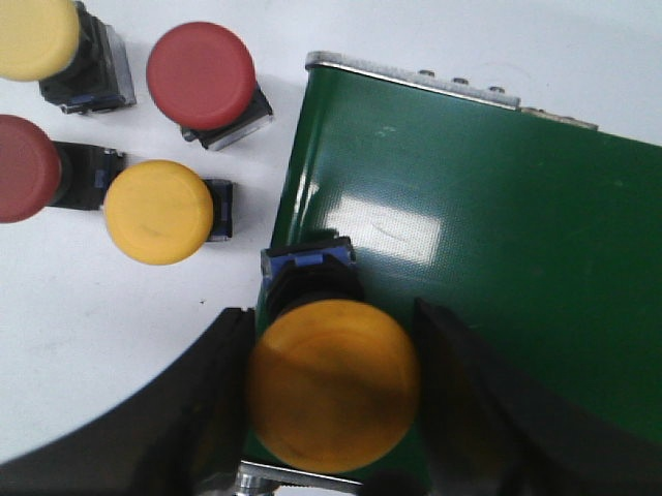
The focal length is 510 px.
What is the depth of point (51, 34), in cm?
17.9
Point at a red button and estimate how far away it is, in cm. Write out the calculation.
Position in the image: (201, 71)
Endpoints: (162, 37), (239, 114)
Size in the image = √((239 − 162)² + (114 − 37)²) = 109 px
Real size ≈ 3.7 cm
Distance from the camera = focal length × real size / size in the image = 510 × 3.7 / 109 = 17.3 cm
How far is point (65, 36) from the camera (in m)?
0.18
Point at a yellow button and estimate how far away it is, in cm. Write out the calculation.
Position in the image: (157, 206)
Endpoints: (104, 212), (212, 212)
Size in the image = 212 − 104 = 108 px
Real size ≈ 3.7 cm
Distance from the camera = focal length × real size / size in the image = 510 × 3.7 / 108 = 17.5 cm
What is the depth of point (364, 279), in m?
0.19
